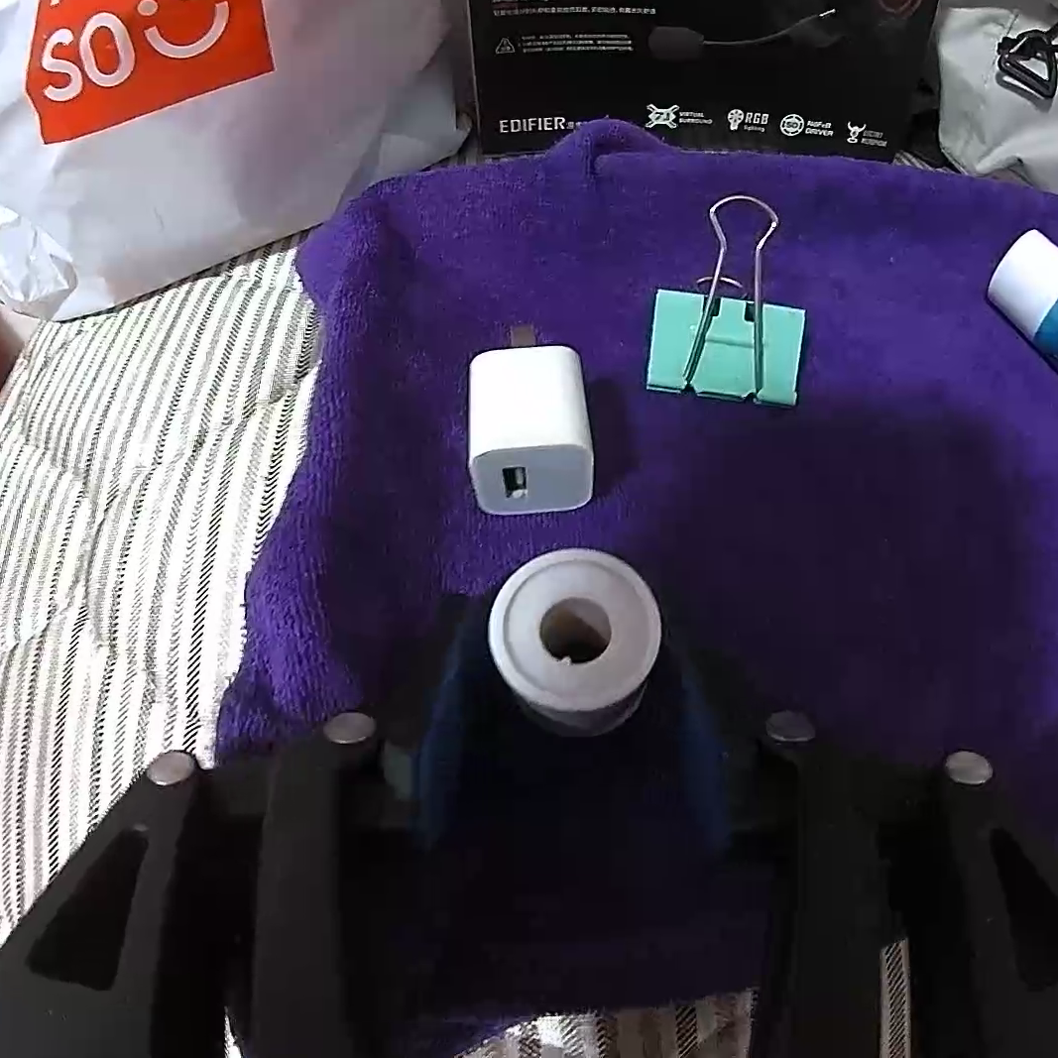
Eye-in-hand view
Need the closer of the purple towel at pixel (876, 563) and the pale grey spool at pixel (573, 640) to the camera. The pale grey spool
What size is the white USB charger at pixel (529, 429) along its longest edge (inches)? About 1.5 inches
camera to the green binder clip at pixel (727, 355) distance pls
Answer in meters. About 0.157 meters
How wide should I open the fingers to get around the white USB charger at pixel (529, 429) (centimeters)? About 2.6 centimeters
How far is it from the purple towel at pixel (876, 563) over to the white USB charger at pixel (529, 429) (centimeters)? About 8.9 centimeters
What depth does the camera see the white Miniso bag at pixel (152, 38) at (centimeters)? About 11.0 centimeters
